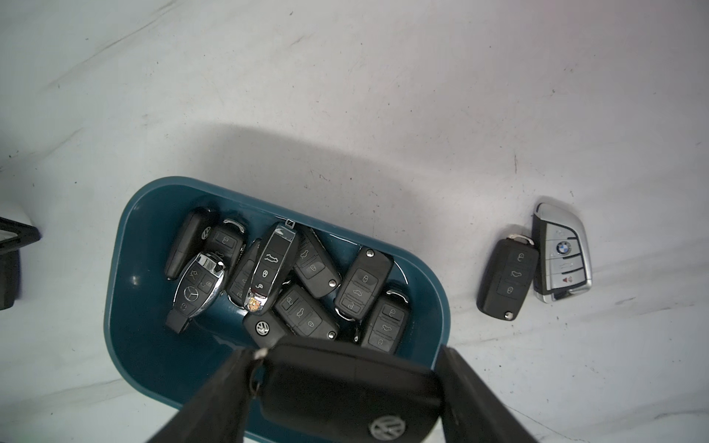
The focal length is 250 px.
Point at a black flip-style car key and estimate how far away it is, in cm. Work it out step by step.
Location: (316, 271)
Edge pixels: (296, 273), (327, 253)
Apparent size = sqrt((327 - 296)^2 + (273 - 253)^2) = 37 px
Actual size ≈ 3.2 cm
Distance from the camera = focal length * actual size / apparent size = 250 * 3.2 / 37 = 21.6 cm
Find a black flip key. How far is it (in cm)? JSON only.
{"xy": [508, 275], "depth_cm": 20.5}
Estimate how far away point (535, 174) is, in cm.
21.1
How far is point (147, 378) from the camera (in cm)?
19.8
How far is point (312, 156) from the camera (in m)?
0.227
